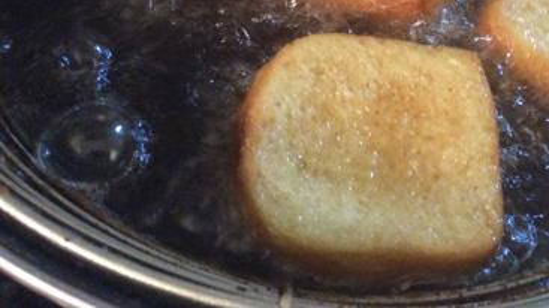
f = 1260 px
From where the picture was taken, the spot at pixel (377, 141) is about 18 in away.
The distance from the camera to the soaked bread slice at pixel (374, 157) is 18 in.
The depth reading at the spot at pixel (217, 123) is 19 in.
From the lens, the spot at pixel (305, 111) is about 19 in away.
